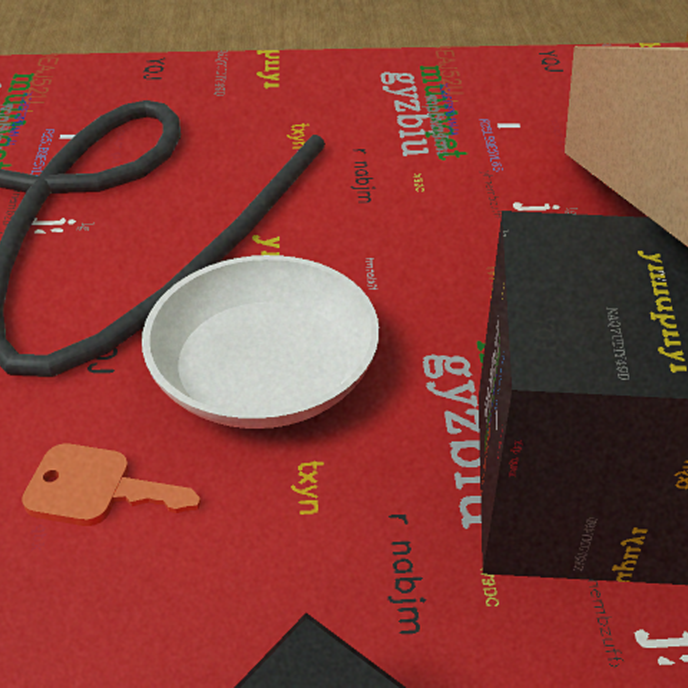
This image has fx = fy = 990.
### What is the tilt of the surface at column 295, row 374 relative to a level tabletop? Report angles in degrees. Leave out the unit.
0

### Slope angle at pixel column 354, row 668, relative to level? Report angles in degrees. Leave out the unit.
0

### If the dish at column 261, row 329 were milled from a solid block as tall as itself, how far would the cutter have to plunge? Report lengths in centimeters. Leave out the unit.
1.1

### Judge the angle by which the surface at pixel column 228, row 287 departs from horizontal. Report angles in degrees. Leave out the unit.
57

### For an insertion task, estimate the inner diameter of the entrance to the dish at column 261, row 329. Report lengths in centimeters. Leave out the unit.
6.1

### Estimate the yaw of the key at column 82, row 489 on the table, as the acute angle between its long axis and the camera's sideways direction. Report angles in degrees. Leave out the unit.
12

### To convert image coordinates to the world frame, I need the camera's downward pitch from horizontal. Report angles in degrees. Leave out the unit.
44

